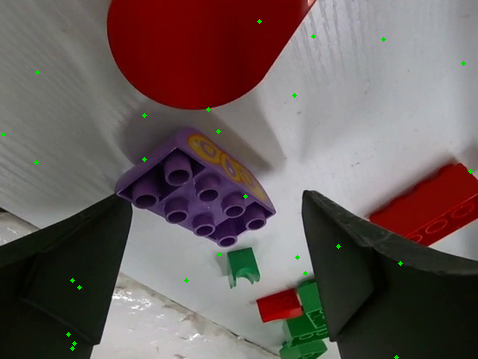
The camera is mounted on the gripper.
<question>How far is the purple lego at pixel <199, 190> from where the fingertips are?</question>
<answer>about 2.9 centimetres</answer>
